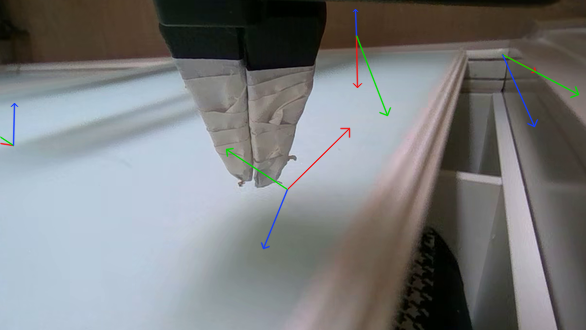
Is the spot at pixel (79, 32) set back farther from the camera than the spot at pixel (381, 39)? Yep
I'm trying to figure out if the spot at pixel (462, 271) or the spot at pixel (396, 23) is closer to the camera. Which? The spot at pixel (462, 271)
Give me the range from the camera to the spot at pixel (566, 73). 38.4 cm
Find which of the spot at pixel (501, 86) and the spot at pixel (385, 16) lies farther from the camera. The spot at pixel (385, 16)
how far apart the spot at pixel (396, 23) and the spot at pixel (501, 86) 29.7 cm
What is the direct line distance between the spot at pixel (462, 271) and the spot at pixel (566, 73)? 27.1 cm
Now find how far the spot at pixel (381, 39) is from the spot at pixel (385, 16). 5.8 cm
